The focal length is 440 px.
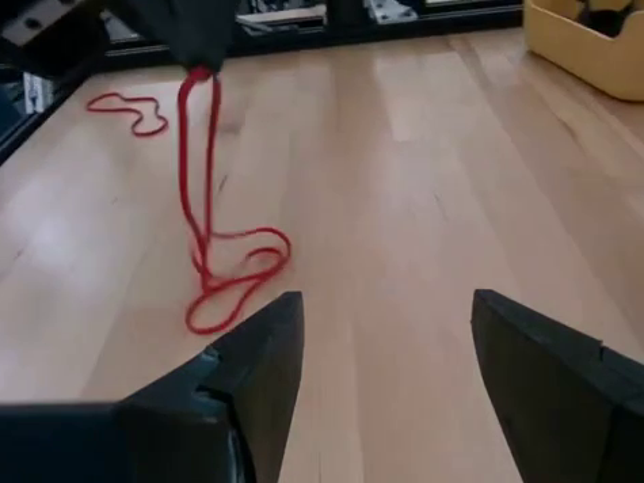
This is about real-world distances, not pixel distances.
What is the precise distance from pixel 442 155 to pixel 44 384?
1.000 ft

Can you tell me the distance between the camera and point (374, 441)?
0.193 m

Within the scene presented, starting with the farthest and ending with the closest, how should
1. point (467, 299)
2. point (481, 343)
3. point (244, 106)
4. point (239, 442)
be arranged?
point (244, 106) → point (467, 299) → point (481, 343) → point (239, 442)

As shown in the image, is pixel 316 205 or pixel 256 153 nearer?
pixel 316 205

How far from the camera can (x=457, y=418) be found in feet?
0.639

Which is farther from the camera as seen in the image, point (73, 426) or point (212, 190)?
point (212, 190)

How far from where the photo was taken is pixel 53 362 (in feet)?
0.816

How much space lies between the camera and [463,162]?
34.1 centimetres

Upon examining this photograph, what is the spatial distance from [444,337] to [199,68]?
16.9cm

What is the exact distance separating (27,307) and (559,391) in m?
0.310

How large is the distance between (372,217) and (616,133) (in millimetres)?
219

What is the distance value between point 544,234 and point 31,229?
1.212 feet

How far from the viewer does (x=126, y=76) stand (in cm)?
58.0

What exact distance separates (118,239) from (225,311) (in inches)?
4.66

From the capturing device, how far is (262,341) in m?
0.078

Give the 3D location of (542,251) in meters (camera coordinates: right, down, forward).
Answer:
(0.134, 0.006, 0.261)

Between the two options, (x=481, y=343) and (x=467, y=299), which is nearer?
(x=481, y=343)

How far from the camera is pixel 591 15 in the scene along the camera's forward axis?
0.438 metres

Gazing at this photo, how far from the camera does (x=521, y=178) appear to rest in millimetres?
317

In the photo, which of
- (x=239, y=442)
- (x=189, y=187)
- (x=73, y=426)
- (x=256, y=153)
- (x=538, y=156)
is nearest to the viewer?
(x=73, y=426)

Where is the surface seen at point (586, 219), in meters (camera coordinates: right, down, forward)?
(0.171, -0.014, 0.277)

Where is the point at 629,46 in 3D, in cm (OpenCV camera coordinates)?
(25.0, -15.8, 34.3)

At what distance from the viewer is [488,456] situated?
0.594ft
